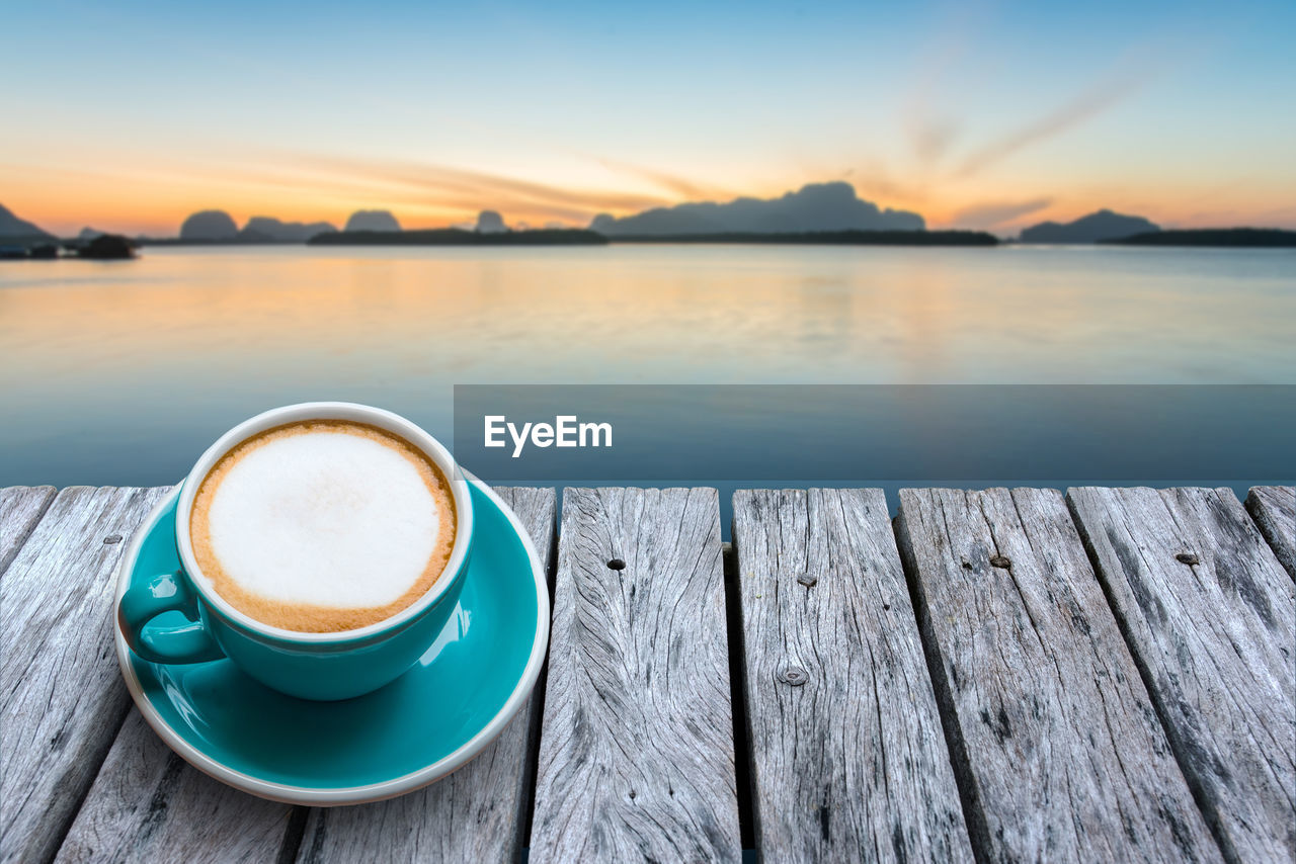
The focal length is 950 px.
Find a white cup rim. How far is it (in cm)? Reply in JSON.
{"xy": [346, 415], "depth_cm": 35.0}
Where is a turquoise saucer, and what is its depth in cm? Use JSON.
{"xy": [374, 721], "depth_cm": 33.1}
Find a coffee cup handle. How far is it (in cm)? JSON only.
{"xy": [165, 636], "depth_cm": 31.9}
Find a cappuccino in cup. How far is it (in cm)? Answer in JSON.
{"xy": [322, 526], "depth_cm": 31.8}
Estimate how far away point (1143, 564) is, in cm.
47.6
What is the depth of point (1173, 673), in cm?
41.5
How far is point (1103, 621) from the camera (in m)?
0.439
